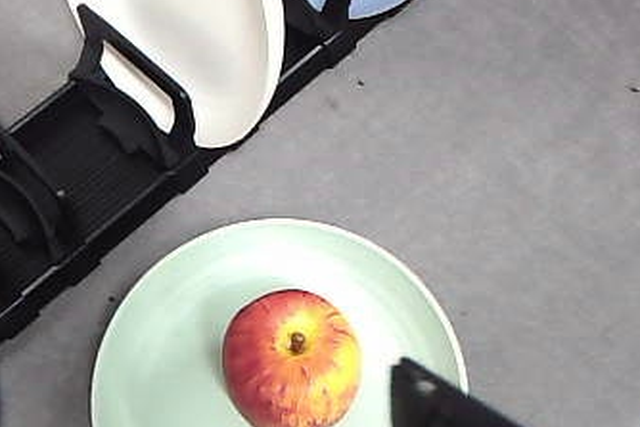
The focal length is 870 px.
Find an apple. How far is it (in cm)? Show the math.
Location: (292, 357)
Endpoints: (223, 363), (359, 363)
Size in the image = 359 - 223 = 136 px
Real size ≈ 6.7 cm
Distance from the camera = focal length · real size / size in the image = 870 · 6.7 / 136 = 42.9 cm
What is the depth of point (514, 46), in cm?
56.5
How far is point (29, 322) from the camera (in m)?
0.530
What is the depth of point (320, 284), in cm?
50.5
